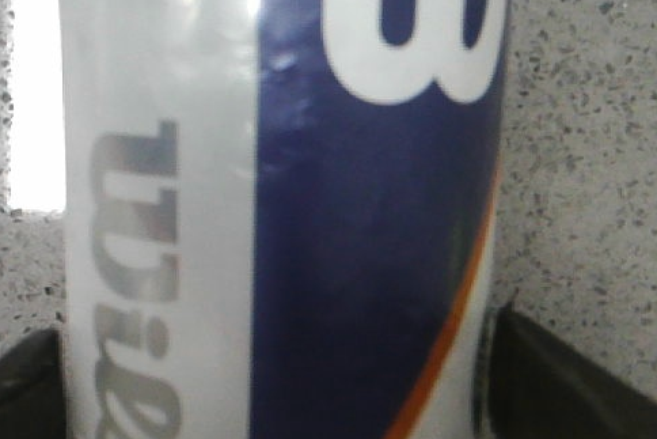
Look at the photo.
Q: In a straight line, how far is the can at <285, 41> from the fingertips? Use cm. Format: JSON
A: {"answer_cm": 5.9}
